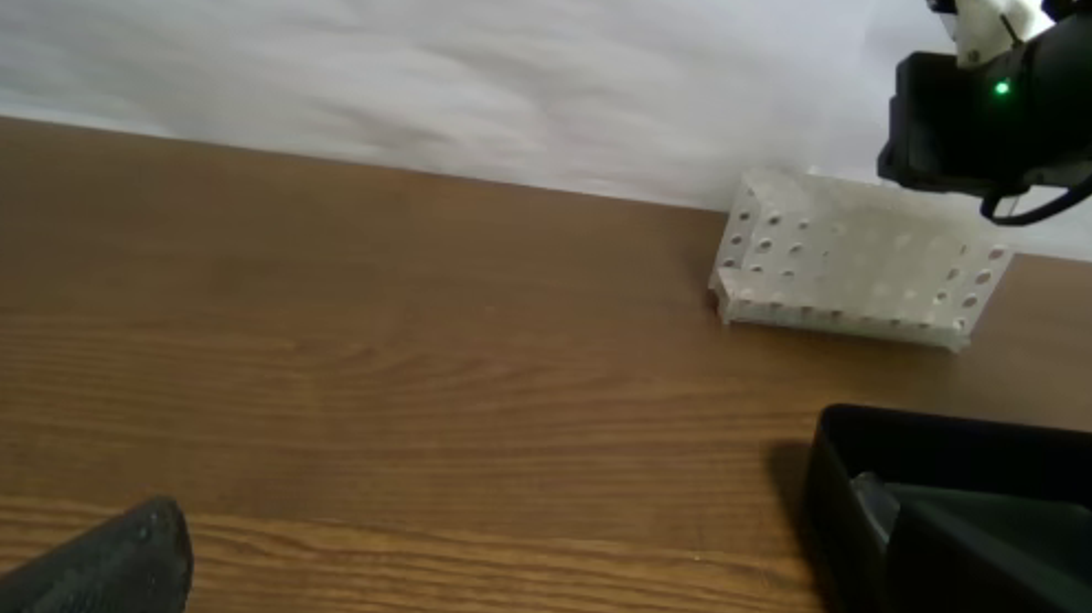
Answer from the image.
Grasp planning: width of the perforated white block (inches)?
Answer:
approximately 4.0 in
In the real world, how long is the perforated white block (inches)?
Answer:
approximately 7.3 in
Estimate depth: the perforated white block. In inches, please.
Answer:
approximately 18.4 in
